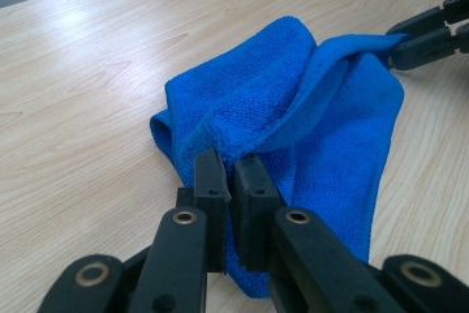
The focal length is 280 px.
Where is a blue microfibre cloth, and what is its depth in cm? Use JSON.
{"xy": [293, 101], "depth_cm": 14.4}
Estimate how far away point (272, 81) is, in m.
0.150
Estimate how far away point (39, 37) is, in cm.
27.8
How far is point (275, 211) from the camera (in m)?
0.076
